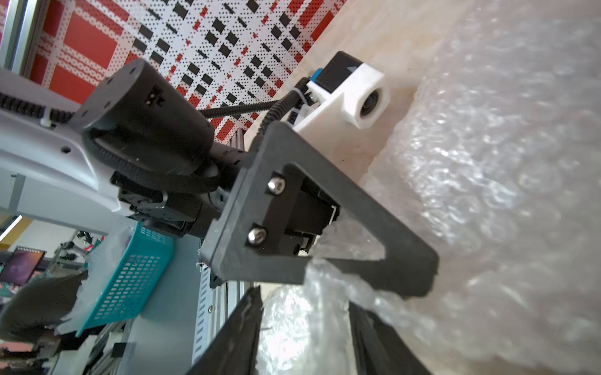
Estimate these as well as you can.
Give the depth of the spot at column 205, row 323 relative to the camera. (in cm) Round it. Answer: 32 cm.
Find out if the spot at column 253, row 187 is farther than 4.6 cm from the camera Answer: Yes.
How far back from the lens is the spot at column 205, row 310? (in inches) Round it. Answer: 13 in.
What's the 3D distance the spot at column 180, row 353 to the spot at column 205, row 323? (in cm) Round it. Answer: 8 cm.
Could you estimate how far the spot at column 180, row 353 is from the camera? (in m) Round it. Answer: 0.34 m.
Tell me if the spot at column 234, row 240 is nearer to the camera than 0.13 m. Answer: Yes.
